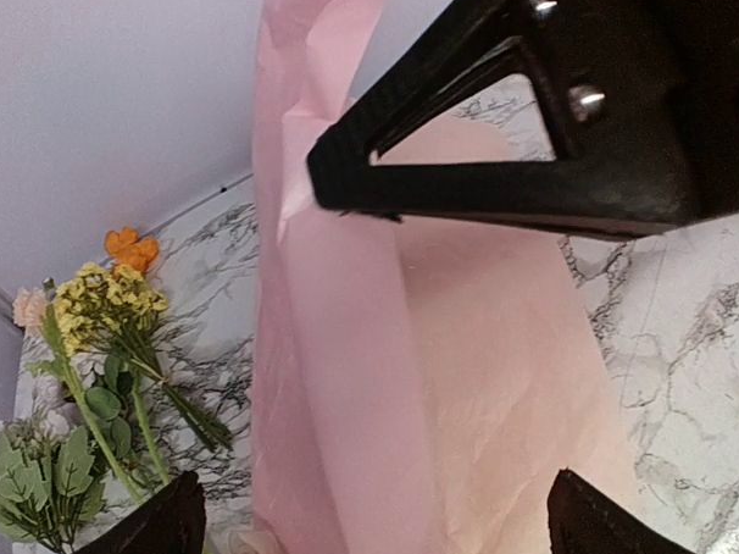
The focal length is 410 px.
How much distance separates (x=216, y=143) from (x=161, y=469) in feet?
1.413

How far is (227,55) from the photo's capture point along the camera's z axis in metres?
0.465

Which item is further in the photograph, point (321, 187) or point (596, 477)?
point (596, 477)

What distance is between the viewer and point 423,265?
0.376 metres

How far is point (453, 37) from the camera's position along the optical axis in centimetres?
7.5

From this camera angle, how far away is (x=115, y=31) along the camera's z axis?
0.379 m

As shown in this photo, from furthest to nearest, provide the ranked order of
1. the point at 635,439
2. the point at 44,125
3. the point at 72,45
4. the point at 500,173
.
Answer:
the point at 44,125 → the point at 72,45 → the point at 635,439 → the point at 500,173

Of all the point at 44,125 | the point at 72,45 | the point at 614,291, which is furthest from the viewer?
the point at 44,125

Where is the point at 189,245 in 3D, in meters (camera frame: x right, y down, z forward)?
(-0.232, -0.041, 0.496)

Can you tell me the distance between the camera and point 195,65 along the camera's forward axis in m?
0.455

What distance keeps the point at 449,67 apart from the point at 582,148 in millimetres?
34

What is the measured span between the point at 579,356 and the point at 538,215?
26.3 cm

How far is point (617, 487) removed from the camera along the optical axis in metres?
0.217

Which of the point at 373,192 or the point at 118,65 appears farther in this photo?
the point at 118,65

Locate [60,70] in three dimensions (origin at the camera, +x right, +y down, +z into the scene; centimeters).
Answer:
(-38.9, -26.3, 37.3)

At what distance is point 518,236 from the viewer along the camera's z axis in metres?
0.373

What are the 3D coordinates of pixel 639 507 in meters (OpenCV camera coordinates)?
(0.181, 0.152, 0.204)

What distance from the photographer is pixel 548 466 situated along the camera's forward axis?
9.47 inches

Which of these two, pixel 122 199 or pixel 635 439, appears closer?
pixel 635 439

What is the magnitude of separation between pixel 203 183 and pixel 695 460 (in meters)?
0.658

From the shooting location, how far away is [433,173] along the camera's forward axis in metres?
0.081

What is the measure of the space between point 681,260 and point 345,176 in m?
0.369

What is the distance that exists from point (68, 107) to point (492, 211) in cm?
57.3
